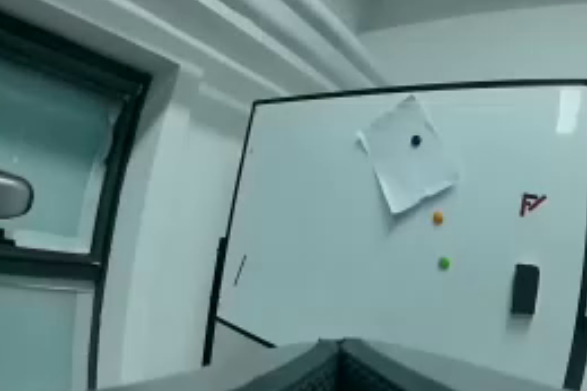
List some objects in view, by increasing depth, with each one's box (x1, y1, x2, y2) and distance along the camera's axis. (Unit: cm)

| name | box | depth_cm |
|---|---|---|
| black whiteboard eraser | [510, 264, 540, 316] | 70.8 |
| white paper sheet | [357, 95, 458, 215] | 95.2 |

